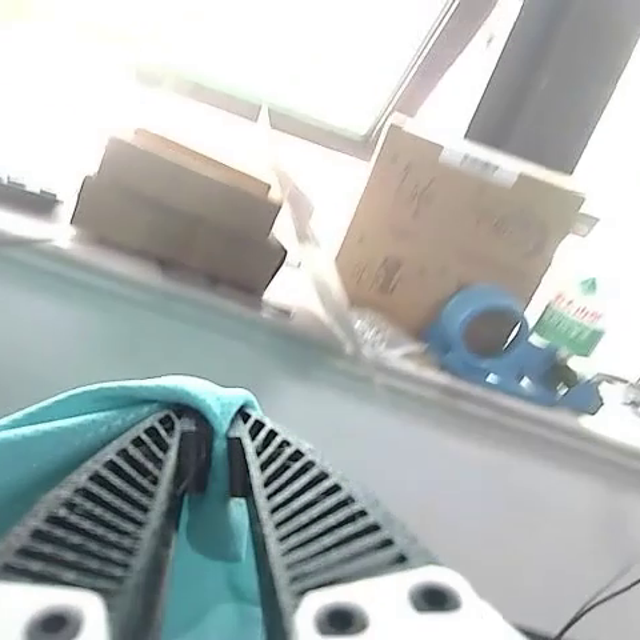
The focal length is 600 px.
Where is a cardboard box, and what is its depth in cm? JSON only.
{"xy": [455, 216], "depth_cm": 61.6}
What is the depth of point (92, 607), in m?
0.073
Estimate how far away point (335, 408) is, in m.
0.595
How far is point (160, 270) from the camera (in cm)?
56.8
